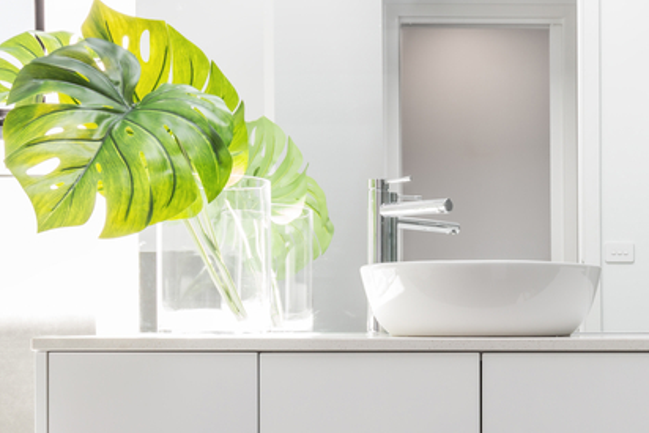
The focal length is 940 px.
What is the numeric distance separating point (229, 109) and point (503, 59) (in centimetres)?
56

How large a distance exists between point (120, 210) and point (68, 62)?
0.25 m

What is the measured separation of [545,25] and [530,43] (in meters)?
0.05

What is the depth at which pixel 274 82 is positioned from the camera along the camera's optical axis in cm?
210

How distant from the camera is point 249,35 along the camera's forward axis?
2.12 metres

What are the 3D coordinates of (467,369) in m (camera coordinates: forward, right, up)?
(1.48, 0.23, -0.24)

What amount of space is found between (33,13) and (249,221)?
2.59 ft

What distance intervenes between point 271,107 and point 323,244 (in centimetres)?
31

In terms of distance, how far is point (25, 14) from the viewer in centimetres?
235

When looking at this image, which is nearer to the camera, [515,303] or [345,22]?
[515,303]

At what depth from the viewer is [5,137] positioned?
154 centimetres

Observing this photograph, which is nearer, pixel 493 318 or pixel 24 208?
pixel 493 318

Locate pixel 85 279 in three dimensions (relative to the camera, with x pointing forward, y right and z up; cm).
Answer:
(213, -50, -14)

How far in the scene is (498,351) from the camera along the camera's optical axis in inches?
58.1

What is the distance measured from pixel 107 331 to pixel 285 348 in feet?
2.06

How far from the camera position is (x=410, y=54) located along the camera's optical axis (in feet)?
6.54

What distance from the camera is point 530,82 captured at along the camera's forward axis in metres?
1.95

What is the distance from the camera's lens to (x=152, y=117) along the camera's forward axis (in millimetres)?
1604

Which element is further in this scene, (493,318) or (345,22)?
(345,22)

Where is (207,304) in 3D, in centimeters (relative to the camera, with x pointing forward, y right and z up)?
(199, -23, -18)

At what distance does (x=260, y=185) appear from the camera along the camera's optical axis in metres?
1.92
